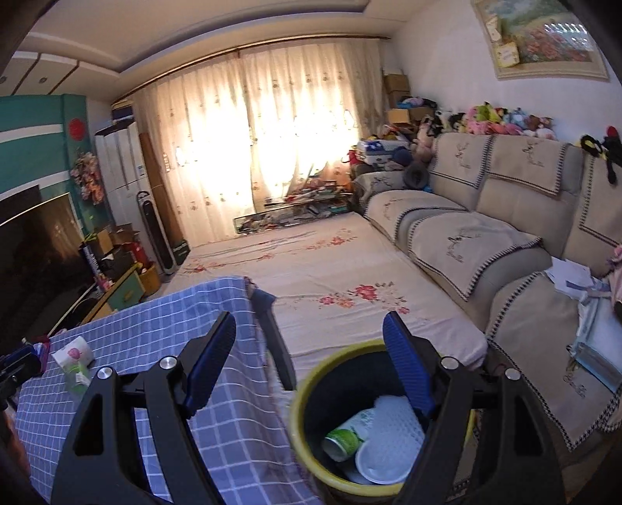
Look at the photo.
From the lens, the yellow-rimmed bin at (301, 392) is about 11.1 inches away.
From the viewpoint of this photo, pixel (509, 196) is 39.8 inches away.
The flowered sheet at (331, 272) sits 58.4 inches from the camera.
Of pixel (154, 263) and the long beige sofa at (486, 241), nearest the camera position is the long beige sofa at (486, 241).
A straight line from the long beige sofa at (486, 241) to the TV stand at (116, 291) would be 98.0 inches long.
The estimated depth of the TV stand at (116, 291) from the camera is 58.4 inches.
The z-distance from the camera to pixel (186, 363) is 2.9 inches.
From the camera's viewpoint, the closer of pixel (437, 115) and pixel (357, 385) is pixel (357, 385).
